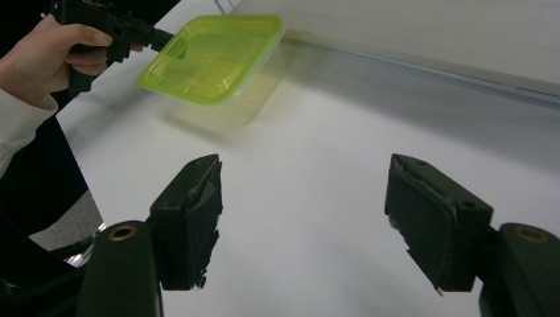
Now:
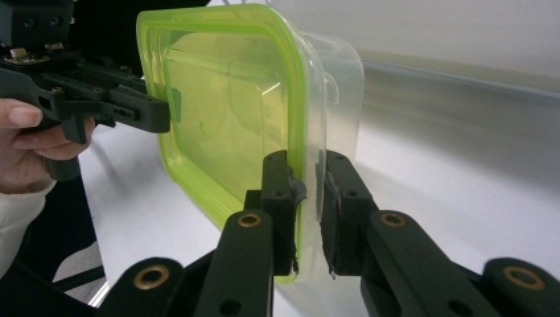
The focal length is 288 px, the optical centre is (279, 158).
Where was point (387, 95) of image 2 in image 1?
[329, 69]
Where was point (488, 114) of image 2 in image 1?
[388, 80]
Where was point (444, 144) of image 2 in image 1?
[361, 99]
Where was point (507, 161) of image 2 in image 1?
[394, 107]
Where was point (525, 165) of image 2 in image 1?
[403, 109]
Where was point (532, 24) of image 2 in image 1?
[416, 25]
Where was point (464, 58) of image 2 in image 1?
[377, 44]
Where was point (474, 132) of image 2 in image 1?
[379, 91]
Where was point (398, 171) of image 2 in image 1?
[331, 116]
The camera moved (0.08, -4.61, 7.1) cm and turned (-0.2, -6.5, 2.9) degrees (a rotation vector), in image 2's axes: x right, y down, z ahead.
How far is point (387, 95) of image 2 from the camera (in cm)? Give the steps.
Same point in image 1: (329, 69)
Lens distortion: small
With the camera's turn undone = (329, 69) rotated by (0.2, 6.5, -2.9) degrees = (359, 62)
Parallax in y = 62 - 95 = -33 px
Pixels from centre = 62 - 158 = -96 px
Depth = (focal length * move down - pixels from centre * move ahead) / parallax = (288 * (-4.61) - (-96) * 7.1) / (-33) = (-1327.68 - (-681.6)) / (-33) = -646.08 / (-33) = 19.6 cm
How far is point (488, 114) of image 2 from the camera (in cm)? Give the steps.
Same point in image 1: (388, 80)
Lens distortion: small
With the camera's turn undone = (388, 80) rotated by (0.2, 6.5, -2.9) degrees = (423, 68)
Parallax in x = 423 - 488 = -65 px
Pixels from centre = 423 - 279 = 144 px
Depth = (focal length * move right - pixels from centre * move ahead) / parallax = (288 * 0.08 - 144 * 7.1) / (-65) = (23.04 - 1022.4) / (-65) = -999.36 / (-65) = 15.4 cm
